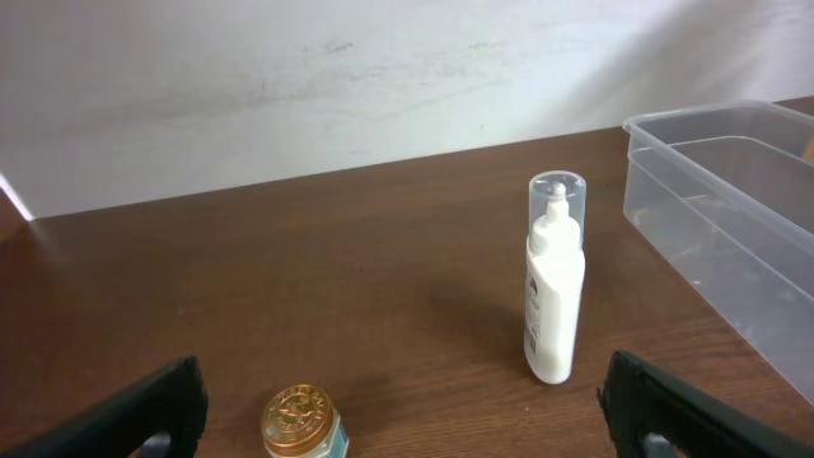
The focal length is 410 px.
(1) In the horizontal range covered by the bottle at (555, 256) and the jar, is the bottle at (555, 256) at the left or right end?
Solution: right
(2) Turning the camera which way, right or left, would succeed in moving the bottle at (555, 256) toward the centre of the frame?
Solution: right
